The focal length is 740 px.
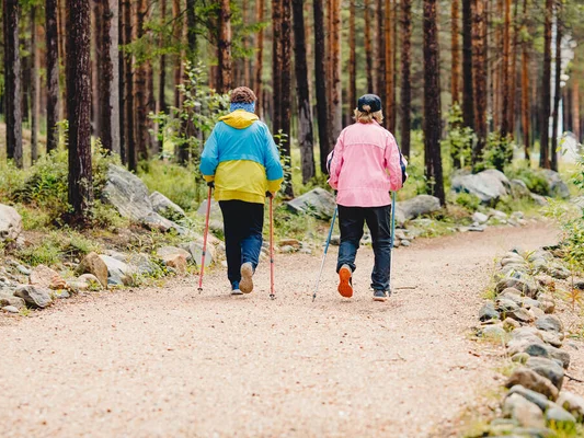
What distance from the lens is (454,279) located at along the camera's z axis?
422 inches

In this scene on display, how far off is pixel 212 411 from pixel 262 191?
15.0 ft

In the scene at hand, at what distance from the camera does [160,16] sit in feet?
107

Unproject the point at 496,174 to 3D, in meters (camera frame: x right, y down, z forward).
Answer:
(6.39, -1.38, 23.21)

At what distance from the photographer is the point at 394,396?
193 inches

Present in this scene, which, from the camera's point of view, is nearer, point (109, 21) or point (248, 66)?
point (109, 21)

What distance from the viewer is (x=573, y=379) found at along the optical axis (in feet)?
18.2

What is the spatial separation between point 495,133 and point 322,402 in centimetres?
2197

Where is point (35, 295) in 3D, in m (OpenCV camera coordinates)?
(-2.86, 0.85, 8.28)

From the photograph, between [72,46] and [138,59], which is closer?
[72,46]

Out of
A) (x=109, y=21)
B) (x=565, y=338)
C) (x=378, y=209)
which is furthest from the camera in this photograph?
(x=109, y=21)

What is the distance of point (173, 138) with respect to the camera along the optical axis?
52.6ft

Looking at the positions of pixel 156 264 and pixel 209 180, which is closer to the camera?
pixel 209 180

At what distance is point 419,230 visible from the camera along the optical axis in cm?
1759

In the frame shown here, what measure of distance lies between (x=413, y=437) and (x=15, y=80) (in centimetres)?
1654

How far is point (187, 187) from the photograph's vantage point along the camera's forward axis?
17.0 meters

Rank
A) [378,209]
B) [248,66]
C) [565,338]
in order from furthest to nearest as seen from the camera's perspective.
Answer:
[248,66], [378,209], [565,338]

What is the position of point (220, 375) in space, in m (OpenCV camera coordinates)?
(-0.51, 1.13, 5.36)

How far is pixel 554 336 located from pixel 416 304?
6.79 feet

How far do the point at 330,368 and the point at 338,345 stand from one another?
709 mm

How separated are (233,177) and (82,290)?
7.78 feet

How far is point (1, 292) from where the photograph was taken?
27.6ft

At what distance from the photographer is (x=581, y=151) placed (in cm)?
1005
